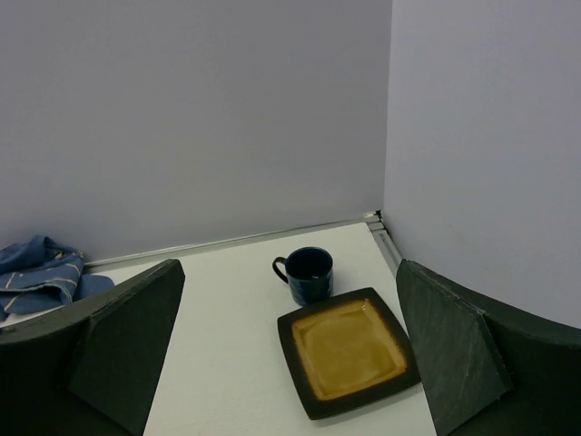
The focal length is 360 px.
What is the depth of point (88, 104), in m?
0.649
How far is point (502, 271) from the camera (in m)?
0.475
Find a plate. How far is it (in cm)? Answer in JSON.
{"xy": [346, 344], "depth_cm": 60.2}
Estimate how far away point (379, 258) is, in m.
0.764
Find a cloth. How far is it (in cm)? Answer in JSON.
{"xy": [43, 277], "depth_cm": 75.5}
